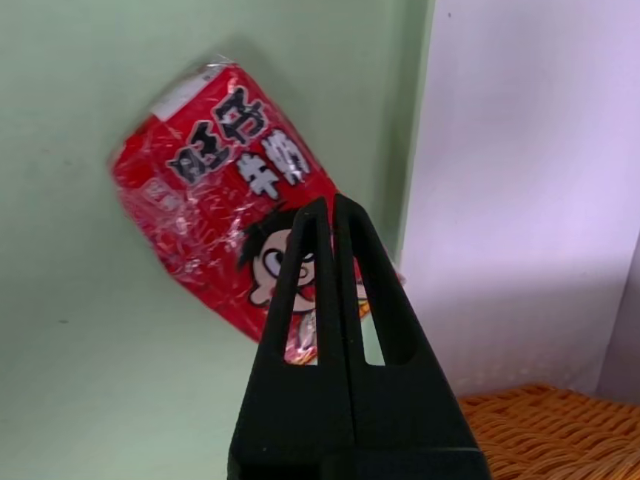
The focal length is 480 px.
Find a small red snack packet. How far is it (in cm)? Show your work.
Location: (217, 171)
Opposite edges: (164, 265), (296, 132)
Size in pixels = sqrt((296 - 164)^2 + (265 - 132)^2) = 187 px
True size: about 5.6 cm
Depth = focal length * true size / size in pixels = 480 * 5.6 / 187 = 14.4 cm
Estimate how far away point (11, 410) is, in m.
0.158
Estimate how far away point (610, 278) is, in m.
0.261
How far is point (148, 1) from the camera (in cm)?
14.0
